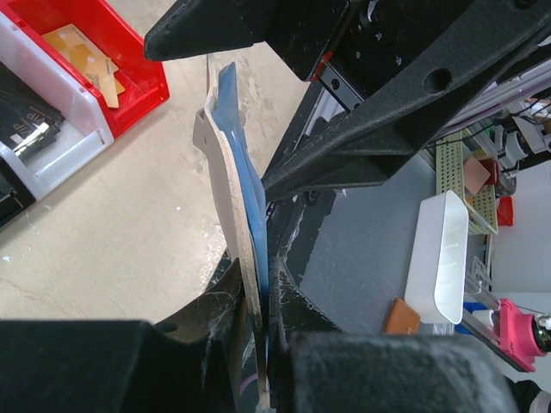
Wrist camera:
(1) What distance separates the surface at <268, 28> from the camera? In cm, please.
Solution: 19.3 cm
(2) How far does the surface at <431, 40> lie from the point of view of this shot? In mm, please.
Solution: 140 mm
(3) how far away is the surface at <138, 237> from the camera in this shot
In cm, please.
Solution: 45.9 cm
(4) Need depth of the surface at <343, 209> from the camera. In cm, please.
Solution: 71.9 cm
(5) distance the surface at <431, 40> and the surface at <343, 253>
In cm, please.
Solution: 56.9 cm
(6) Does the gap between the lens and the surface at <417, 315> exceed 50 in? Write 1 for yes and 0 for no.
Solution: 0
